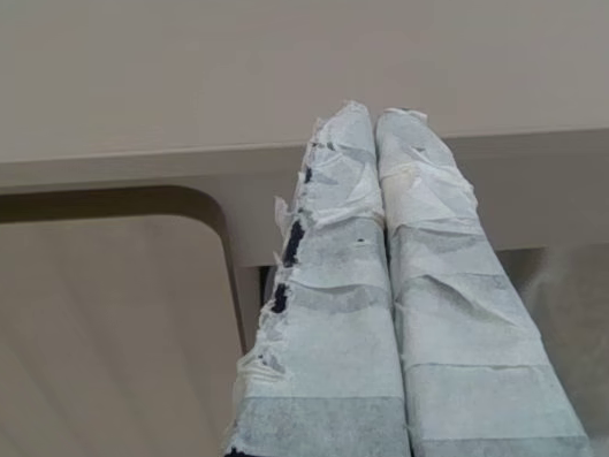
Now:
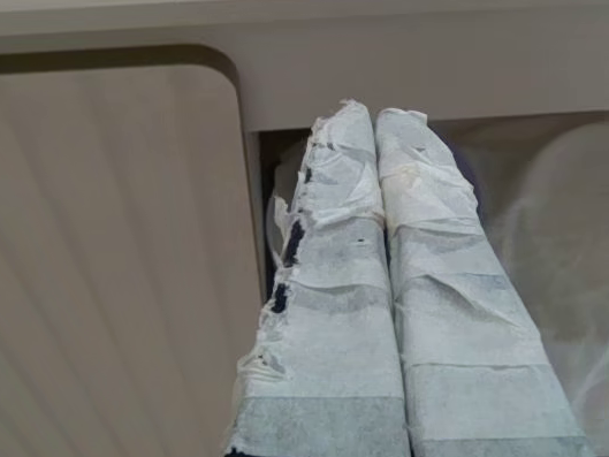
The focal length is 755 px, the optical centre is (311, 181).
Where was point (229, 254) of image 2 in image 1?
[219, 385]
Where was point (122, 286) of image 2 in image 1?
[100, 412]
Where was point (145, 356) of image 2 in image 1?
out of view
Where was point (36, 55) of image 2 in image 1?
out of view
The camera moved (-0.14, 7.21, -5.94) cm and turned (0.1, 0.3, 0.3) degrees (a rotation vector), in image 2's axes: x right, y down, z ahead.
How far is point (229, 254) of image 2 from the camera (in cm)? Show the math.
Match in image 1: (219, 385)
Lens distortion: small
Corrected for the turn = (219, 385) rotated by (-0.1, -0.3, -0.3) degrees = (216, 387)
Disparity in y = 387 - 254 = 133 px
Pixels from centre = 387 - 181 = 206 px
Depth = (focal length * move down - pixels from centre * move ahead) / disparity = (755 * 7.21 - 206 * (-5.94)) / 133 = (5443.55 - (-1223.64)) / 133 = 6667.19 / 133 = 50.1 cm
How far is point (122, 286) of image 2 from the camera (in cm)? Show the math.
Match in image 1: (100, 412)
Lens distortion: small
Corrected for the turn = (100, 412) rotated by (-0.1, -0.3, -0.3) degrees = (97, 415)
Disparity in y = 415 - 286 = 129 px
Pixels from centre = 415 - 181 = 234 px
Depth = (focal length * move down - pixels from centre * move ahead) / disparity = (755 * 7.21 - 234 * (-5.94)) / 129 = (5443.55 - (-1389.96)) / 129 = 6833.51 / 129 = 53.0 cm
